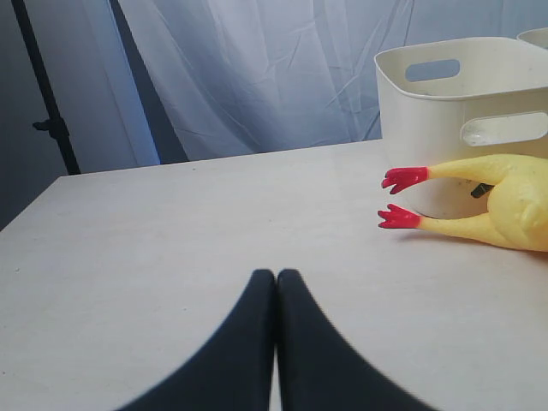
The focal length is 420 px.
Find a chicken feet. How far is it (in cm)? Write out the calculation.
Location: (402, 180)
Endpoints: (382, 186), (425, 166)
Span in the image = √((425 - 382)² + (186 - 166)²) = 47 px
Physical span ≈ 4.5 cm
Depth = focal length × physical span / span in the image = 420 × 4.5 / 47 = 40.2 cm
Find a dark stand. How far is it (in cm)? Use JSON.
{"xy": [51, 128], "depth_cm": 79.4}
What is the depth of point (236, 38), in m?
0.801
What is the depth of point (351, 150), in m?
0.662
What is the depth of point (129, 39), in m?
0.915
